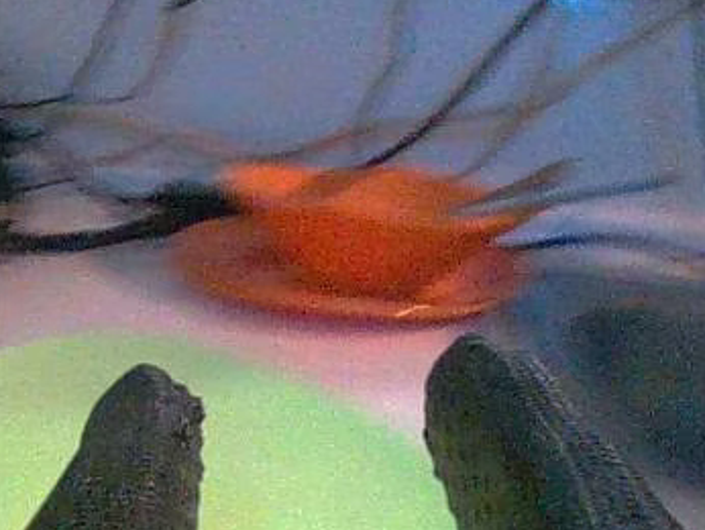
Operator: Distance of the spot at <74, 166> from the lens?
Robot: 70.8 centimeters
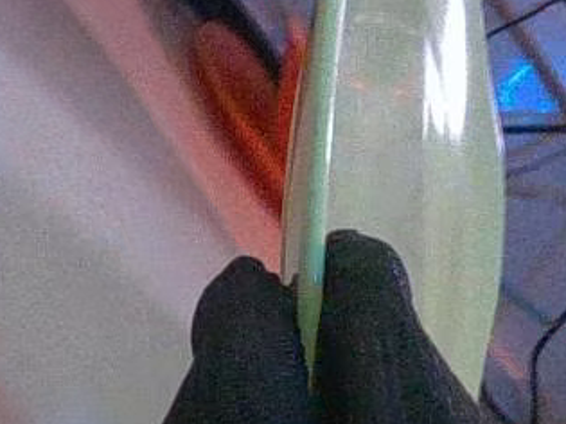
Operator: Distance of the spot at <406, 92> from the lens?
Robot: 17.2 centimeters
